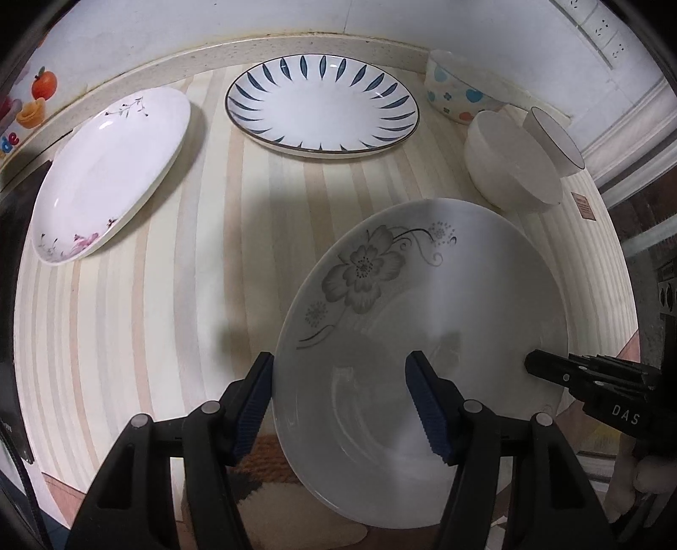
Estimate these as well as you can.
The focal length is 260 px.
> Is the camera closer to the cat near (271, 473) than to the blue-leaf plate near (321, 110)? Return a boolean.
true
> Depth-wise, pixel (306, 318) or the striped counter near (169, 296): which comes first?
pixel (306, 318)
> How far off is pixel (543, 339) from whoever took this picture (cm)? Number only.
13.4
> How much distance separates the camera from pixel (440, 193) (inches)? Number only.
9.4
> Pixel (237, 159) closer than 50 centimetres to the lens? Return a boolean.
true
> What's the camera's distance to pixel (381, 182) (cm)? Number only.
23.0
